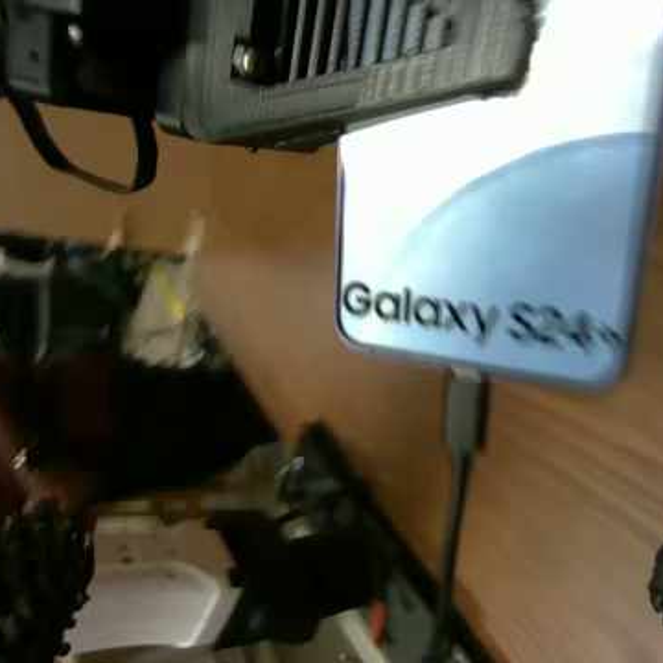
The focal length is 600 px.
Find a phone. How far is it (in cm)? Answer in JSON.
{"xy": [500, 186], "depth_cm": 13.3}
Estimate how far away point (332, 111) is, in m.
0.139
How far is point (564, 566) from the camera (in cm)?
38.2
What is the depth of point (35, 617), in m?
0.080
